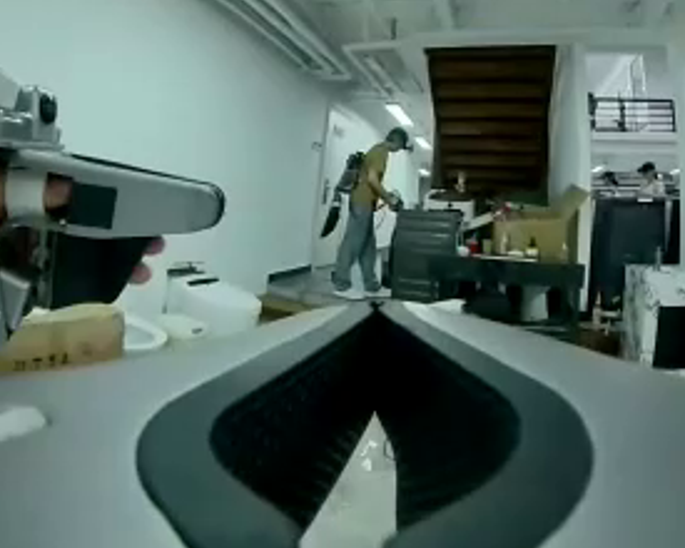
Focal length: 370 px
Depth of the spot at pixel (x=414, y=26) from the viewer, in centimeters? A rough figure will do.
285 cm
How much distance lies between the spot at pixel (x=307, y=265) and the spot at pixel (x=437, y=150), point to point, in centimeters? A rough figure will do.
200 cm
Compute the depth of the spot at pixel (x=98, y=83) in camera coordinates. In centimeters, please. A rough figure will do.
179 cm
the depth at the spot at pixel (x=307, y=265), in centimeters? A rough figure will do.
437 cm
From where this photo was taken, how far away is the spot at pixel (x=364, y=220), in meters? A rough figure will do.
3.33 m
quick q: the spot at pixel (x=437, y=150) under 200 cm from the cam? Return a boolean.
False
